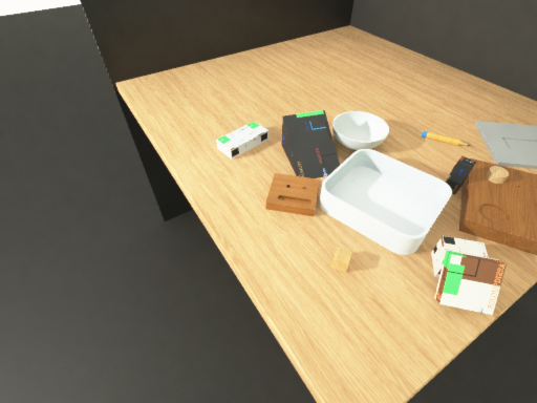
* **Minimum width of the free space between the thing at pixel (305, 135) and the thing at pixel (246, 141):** 1.5 in
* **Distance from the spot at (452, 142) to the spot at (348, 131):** 9.0 in
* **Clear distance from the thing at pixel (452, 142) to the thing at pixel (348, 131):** 3.8 in
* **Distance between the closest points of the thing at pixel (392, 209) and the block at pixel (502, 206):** 1.2 in
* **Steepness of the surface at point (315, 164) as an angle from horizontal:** 31°
